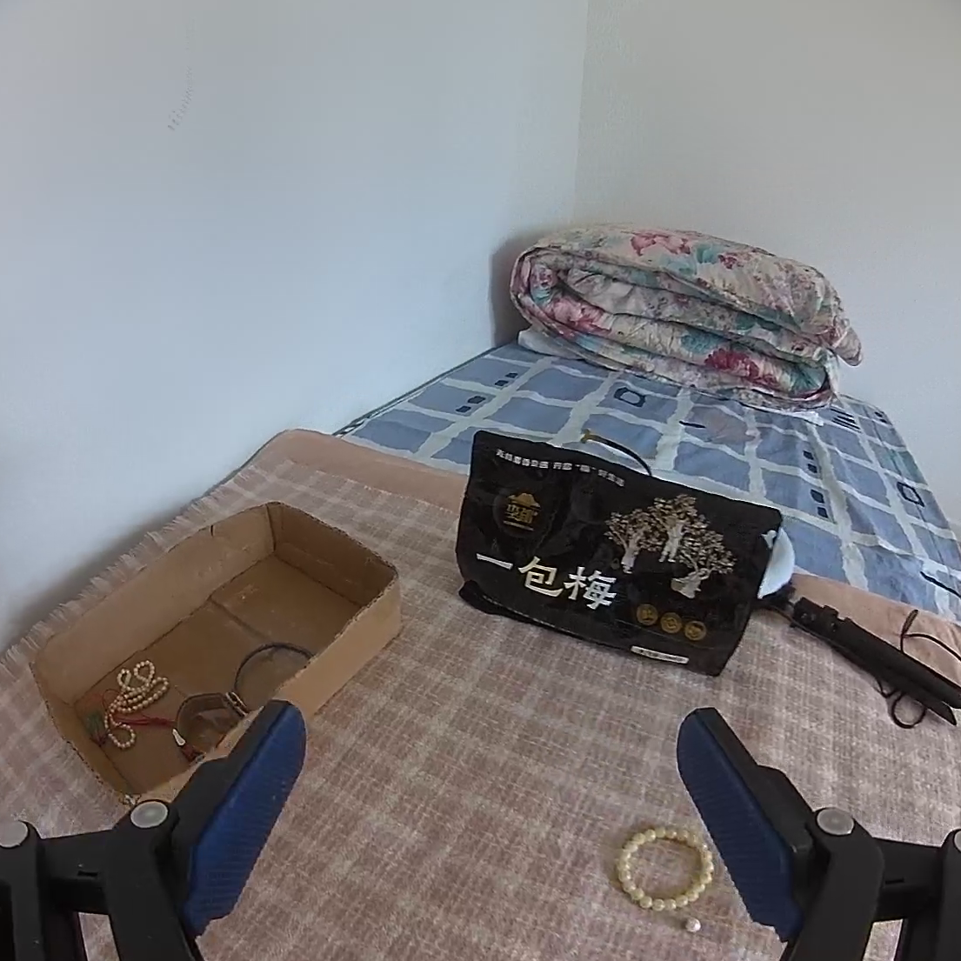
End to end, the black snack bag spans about 232 millimetres.
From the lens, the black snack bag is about 396 millimetres away.
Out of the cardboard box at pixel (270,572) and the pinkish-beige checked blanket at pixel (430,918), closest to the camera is the pinkish-beige checked blanket.
